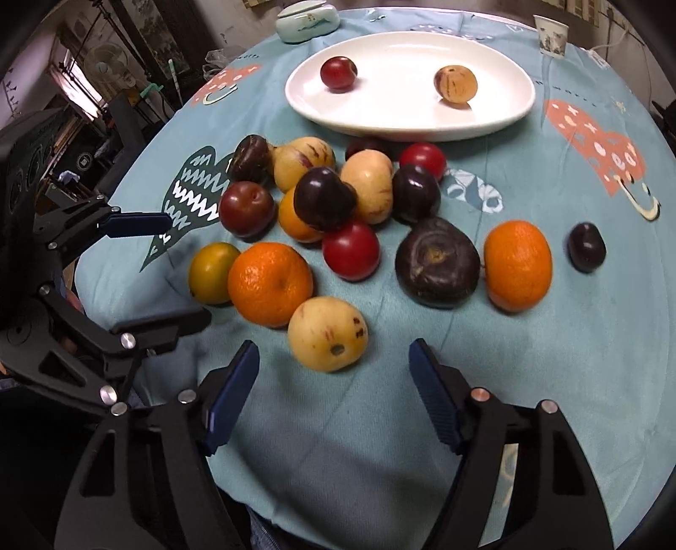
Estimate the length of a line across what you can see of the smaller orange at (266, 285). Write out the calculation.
Actual size ~ 4.4 cm
Endpoints: (241, 314), (296, 251)
Size in the image = sqrt((296 - 241)**2 + (314 - 251)**2) = 84 px
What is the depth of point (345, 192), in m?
0.117
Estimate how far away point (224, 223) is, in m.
0.167
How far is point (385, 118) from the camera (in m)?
0.192
